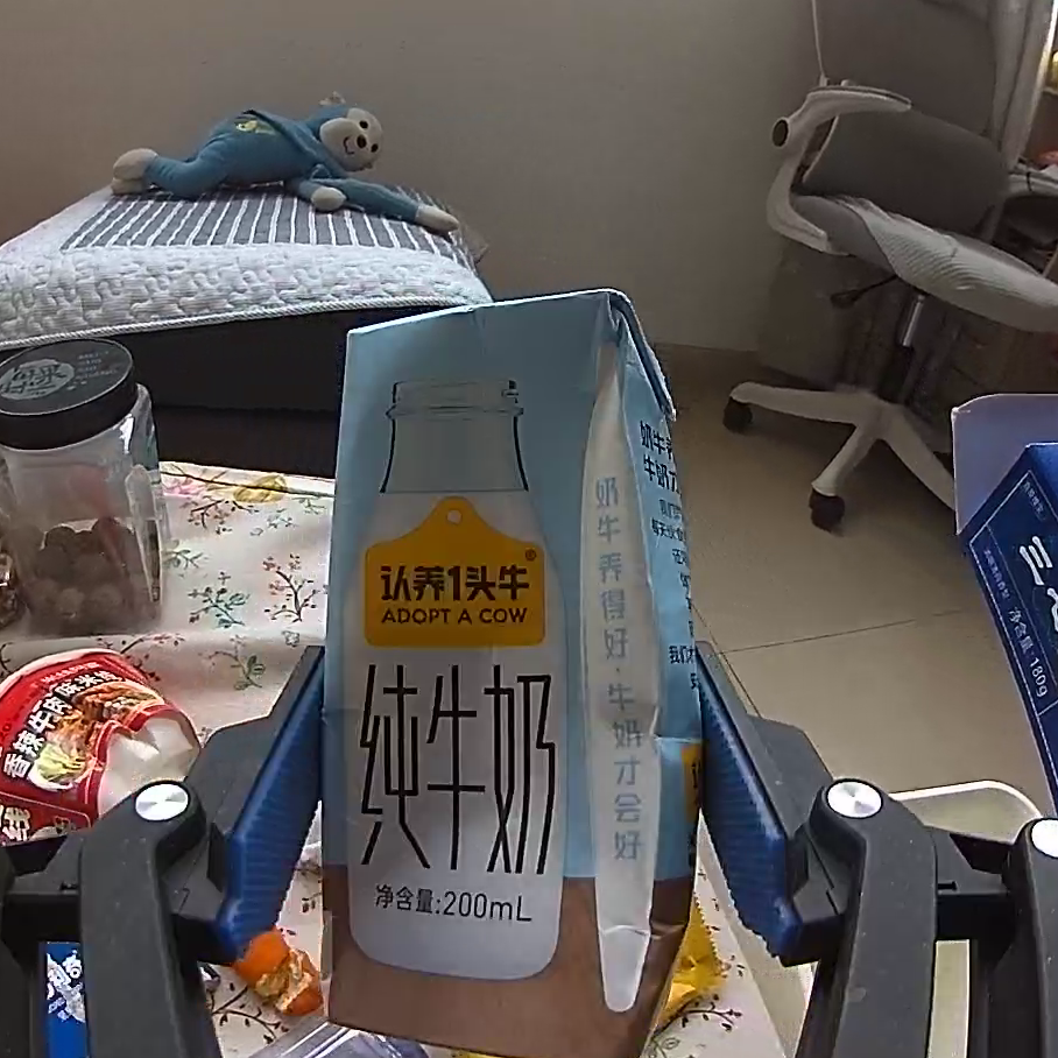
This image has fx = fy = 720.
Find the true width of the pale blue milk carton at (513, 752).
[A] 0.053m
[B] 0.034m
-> A
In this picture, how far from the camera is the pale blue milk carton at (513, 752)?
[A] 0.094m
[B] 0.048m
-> A
